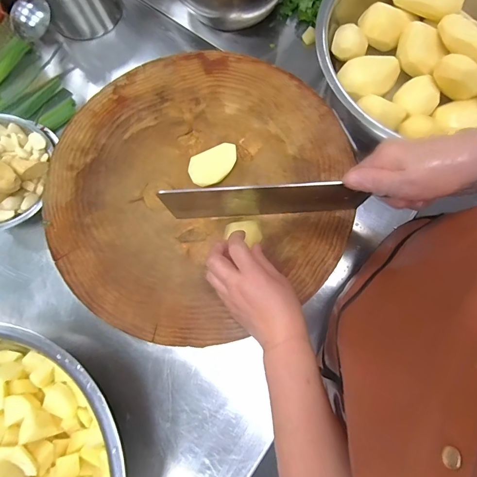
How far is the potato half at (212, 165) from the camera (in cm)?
46.6
